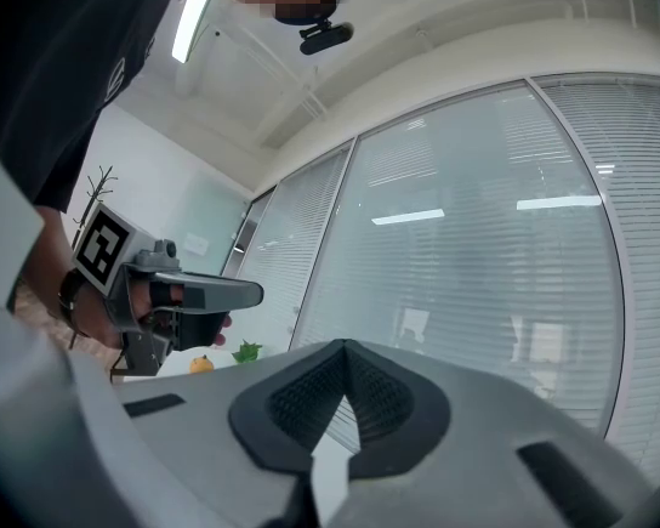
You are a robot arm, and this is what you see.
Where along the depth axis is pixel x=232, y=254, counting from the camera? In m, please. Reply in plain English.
Pixel x=232, y=254 appears at a camera distance of 2.47 m.
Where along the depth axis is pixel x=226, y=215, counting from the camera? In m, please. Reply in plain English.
Pixel x=226, y=215 appears at a camera distance of 2.46 m.
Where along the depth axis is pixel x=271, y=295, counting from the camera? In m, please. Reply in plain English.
Pixel x=271, y=295 appears at a camera distance of 1.12 m.
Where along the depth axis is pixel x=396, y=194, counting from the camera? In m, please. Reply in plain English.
Pixel x=396, y=194 appears at a camera distance of 0.75 m.
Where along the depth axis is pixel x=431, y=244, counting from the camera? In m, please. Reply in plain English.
Pixel x=431, y=244 appears at a camera distance of 0.57 m.
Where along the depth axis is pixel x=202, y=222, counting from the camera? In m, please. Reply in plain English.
Pixel x=202, y=222 appears at a camera distance of 2.23 m.
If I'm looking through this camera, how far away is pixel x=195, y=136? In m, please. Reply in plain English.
The camera is separated from pixel x=195, y=136 by 2.17 m.
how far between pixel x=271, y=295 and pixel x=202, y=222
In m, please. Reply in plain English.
From pixel x=271, y=295 to pixel x=202, y=222 it is 1.94 m.
